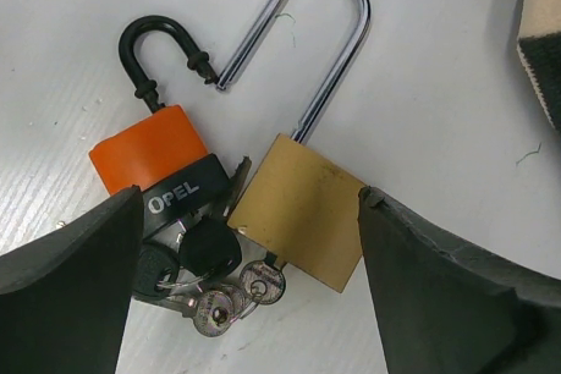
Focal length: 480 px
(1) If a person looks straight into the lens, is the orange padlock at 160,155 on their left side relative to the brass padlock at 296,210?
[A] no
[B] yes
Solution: A
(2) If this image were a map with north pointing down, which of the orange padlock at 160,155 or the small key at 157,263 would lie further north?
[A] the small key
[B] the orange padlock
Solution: A
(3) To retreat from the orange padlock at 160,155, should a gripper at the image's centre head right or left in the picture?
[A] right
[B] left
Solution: A
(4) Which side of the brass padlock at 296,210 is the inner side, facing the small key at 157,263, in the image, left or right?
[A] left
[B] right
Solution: A
